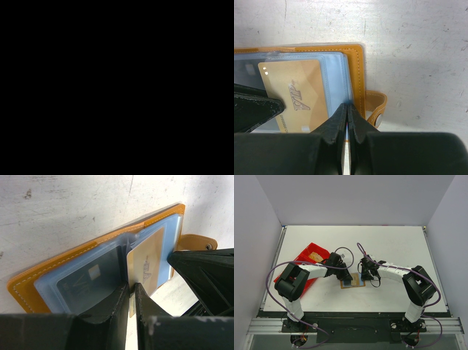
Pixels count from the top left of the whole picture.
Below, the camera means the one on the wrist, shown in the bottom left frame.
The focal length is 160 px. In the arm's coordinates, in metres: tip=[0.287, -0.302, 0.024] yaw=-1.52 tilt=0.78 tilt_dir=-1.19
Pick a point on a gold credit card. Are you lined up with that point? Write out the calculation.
Gold credit card: at (147, 261)
Going straight down, the gripper lands at: (121, 277)
Error right in the picture ~ 0.023 m
Error up in the picture ~ 0.015 m
Picture right, in the arm's axes = (cos(yaw), sin(yaw)) = (cos(-1.52), sin(-1.52)) = (0.051, -0.999)
Picture up, in the arm's axes = (-sin(yaw), cos(yaw)) = (0.999, 0.051)
Move = error right * picture right + error up * picture up = 0.023 * (0.051, -0.999) + 0.015 * (0.999, 0.051) = (0.016, -0.022) m
New position = tip + move = (0.287, -0.302) + (0.016, -0.022) = (0.303, -0.324) m
Distance to move = sqrt(0.016**2 + (-0.022)**2) = 0.027 m
Lined up (within 0.02 m)? 0.027 >= 0.02, so no
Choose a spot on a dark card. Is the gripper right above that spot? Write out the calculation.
Dark card: at (83, 279)
Going straight down, the gripper lands at: (121, 277)
Error right in the picture ~ -0.039 m
Error up in the picture ~ 0.026 m
Picture right, in the arm's axes = (cos(yaw), sin(yaw)) = (cos(-1.52), sin(-1.52)) = (0.051, -0.999)
Picture up, in the arm's axes = (-sin(yaw), cos(yaw)) = (0.999, 0.051)
Move = error right * picture right + error up * picture up = -0.039 * (0.051, -0.999) + 0.026 * (0.999, 0.051) = (0.024, 0.040) m
New position = tip + move = (0.287, -0.302) + (0.024, 0.040) = (0.311, -0.262) m
Distance to move = sqrt(0.024**2 + 0.040**2) = 0.047 m
Lined up (within 0.02 m)? 0.047 >= 0.02, so no
